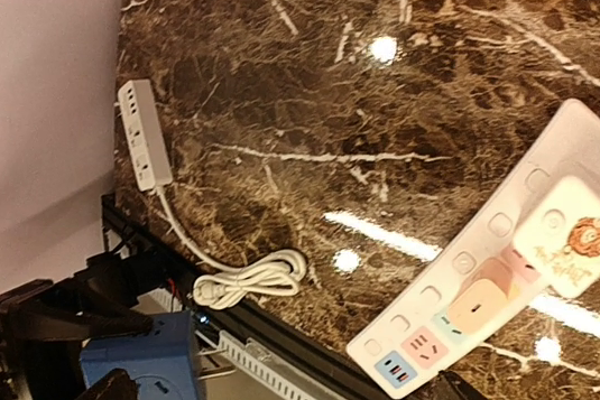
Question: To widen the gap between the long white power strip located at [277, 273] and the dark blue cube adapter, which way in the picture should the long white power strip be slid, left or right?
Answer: Right.

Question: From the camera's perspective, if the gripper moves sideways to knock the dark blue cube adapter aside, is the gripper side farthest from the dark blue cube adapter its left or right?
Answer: Right.

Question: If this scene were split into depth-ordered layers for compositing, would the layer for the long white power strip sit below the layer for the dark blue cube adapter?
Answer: Yes.

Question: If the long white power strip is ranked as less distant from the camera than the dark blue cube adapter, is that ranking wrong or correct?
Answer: Wrong.

